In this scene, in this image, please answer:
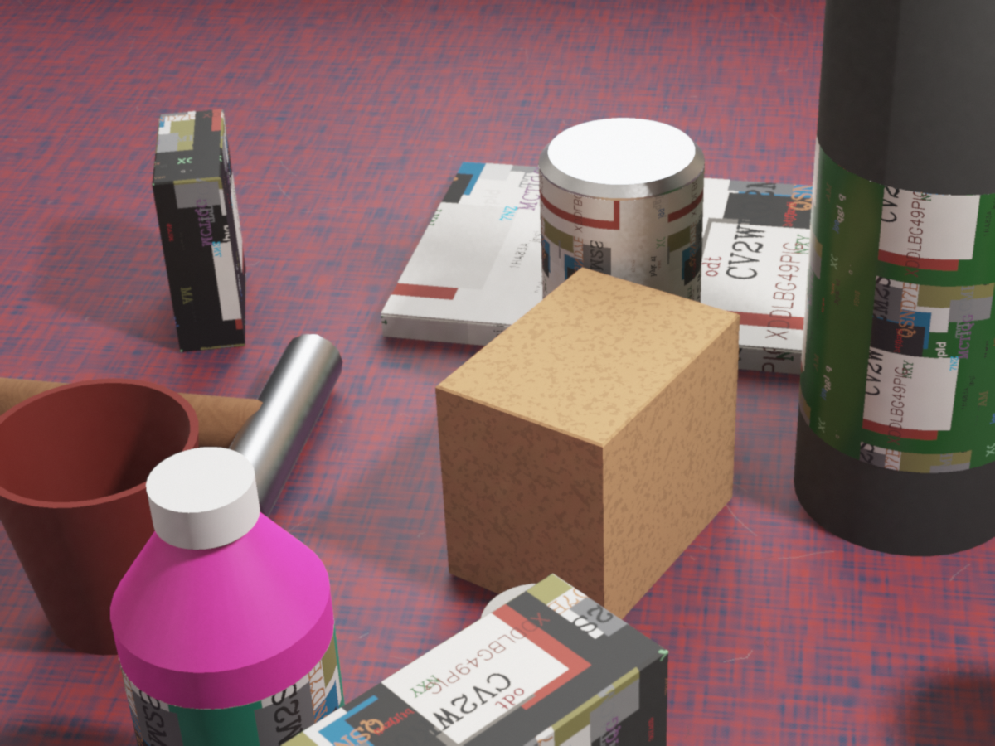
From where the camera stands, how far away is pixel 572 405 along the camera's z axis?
23.66 inches

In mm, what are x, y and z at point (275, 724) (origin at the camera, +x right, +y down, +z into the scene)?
(-64, 101, 498)

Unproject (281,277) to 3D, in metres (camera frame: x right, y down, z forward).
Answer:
(-0.107, -0.047, 0.857)

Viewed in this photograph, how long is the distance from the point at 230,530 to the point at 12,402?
290mm

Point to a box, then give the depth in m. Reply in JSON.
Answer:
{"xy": [200, 230], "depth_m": 0.769}

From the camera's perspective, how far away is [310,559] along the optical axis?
0.51m

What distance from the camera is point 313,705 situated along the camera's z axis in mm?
507

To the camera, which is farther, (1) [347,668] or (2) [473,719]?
(1) [347,668]

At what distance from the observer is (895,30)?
55.3cm

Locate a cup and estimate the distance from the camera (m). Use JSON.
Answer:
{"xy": [80, 464], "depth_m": 0.654}

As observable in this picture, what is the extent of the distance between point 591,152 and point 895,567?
0.20 m

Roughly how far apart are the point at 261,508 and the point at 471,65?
1.518ft

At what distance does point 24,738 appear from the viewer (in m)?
0.60

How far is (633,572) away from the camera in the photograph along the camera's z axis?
2.078ft

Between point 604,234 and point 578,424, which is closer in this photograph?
point 578,424

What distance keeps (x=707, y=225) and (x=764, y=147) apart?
0.12 metres

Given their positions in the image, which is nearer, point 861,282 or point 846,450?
point 861,282

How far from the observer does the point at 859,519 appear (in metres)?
0.66

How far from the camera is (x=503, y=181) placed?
907 mm
